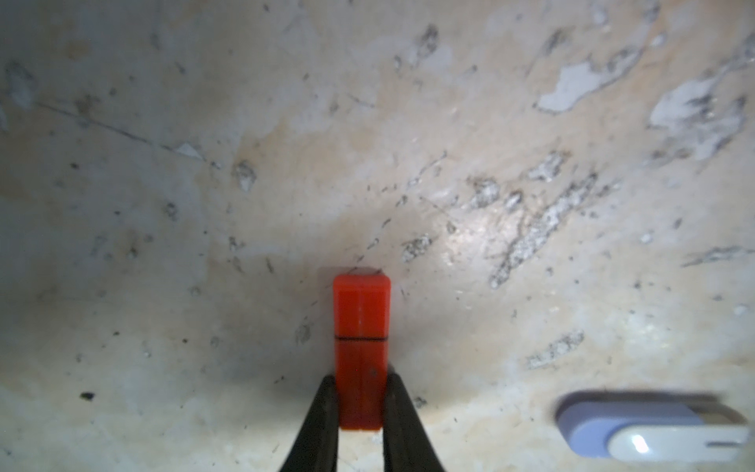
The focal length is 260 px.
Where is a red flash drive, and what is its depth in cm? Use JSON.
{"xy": [363, 405], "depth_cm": 8.3}
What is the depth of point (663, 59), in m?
0.063
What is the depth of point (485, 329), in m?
0.087
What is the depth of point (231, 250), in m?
0.080
